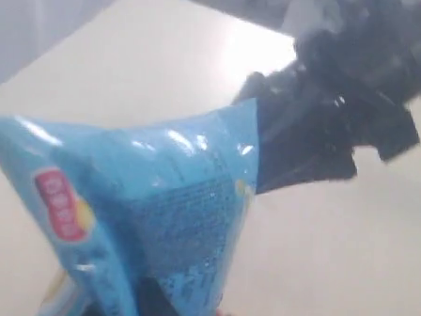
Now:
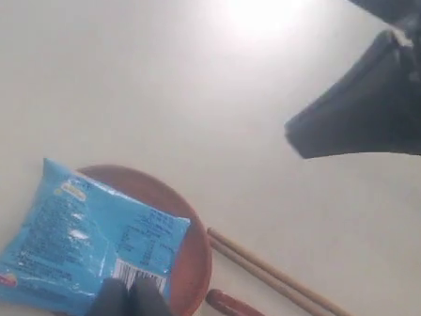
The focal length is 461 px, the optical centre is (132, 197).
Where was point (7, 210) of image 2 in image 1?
[36, 309]
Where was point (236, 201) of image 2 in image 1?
[253, 283]
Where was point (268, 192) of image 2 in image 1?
[285, 271]
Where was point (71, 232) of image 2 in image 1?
out of view
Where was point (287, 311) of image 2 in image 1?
out of view
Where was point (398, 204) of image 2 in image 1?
out of view
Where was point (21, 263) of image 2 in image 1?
out of view
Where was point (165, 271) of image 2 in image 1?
out of view
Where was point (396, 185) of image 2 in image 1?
[416, 253]
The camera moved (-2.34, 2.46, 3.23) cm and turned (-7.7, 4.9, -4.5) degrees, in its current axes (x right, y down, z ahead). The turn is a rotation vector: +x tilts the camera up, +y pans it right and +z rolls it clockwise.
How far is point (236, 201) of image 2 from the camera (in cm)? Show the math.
In image 1: (253, 283)
Lens distortion: small
Without the rotation = (253, 283) rotated by (7.7, -4.9, 4.5) degrees = (206, 227)
Parallax in x = 206 - 236 = -30 px
Pixels from centre = 206 - 132 = 74 px
Depth = (focal length · move right - pixels from centre · move ahead) / parallax = (461 · (-2.34) - 74 · 3.23) / (-30) = (-1078.74 - 239.02) / (-30) = -1317.76 / (-30) = 43.9 cm
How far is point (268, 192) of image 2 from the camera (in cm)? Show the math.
In image 1: (285, 271)
Lens distortion: small
Without the rotation = (285, 271) rotated by (7.7, -4.9, 4.5) degrees = (237, 217)
Parallax in x = 237 - 268 = -31 px
Pixels from centre = 237 - 132 = 105 px
Depth = (focal length · move right - pixels from centre · move ahead) / parallax = (461 · (-2.34) - 105 · 3.23) / (-31) = (-1078.74 - 339.15) / (-31) = -1417.89 / (-31) = 45.7 cm
